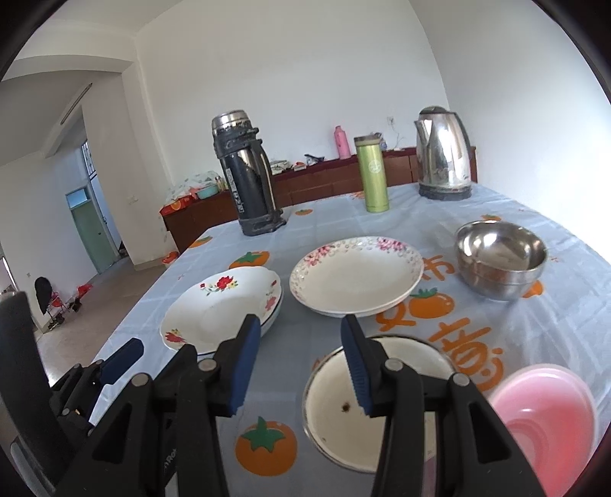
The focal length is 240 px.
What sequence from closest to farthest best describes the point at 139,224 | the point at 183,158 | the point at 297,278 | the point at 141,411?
the point at 141,411 < the point at 297,278 < the point at 183,158 < the point at 139,224

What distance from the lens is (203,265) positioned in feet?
1.722

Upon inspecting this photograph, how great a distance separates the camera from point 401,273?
292 millimetres

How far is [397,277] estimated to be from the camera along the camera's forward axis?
293 mm

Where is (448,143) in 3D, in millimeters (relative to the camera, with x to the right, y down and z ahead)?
(377, -298, 445)

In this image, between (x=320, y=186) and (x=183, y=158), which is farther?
(x=183, y=158)

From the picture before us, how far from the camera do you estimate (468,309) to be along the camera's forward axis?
0.678 ft

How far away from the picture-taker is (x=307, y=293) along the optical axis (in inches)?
12.01

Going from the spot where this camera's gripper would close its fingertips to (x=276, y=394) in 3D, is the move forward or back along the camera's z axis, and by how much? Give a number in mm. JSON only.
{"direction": "forward", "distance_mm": 63}

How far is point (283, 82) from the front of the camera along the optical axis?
78.63 inches

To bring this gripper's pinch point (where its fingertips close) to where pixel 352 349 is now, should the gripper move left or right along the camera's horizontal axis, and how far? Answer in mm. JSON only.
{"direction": "right", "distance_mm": 23}

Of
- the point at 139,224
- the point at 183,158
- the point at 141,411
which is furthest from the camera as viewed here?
the point at 139,224

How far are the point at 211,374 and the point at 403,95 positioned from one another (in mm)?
2862

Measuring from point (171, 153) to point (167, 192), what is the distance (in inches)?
21.26

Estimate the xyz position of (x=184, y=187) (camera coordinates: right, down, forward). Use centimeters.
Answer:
(-134.8, -88.1, 244.5)

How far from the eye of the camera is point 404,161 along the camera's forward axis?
1.930 metres

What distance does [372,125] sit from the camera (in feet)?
6.986

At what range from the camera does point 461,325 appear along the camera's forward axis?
0.635 feet

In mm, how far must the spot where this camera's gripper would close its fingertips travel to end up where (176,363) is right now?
87

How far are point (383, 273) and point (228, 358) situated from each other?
0.899 feet

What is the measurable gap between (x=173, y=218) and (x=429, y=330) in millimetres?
2833

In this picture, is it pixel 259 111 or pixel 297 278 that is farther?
pixel 259 111

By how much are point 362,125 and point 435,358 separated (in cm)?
260.1

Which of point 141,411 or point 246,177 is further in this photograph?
point 246,177

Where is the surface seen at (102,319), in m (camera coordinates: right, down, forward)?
(-2.581, 0.762, 2.215)

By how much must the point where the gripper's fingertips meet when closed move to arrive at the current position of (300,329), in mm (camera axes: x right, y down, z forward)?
(1, 42, 135)

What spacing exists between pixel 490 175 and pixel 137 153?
4.289m
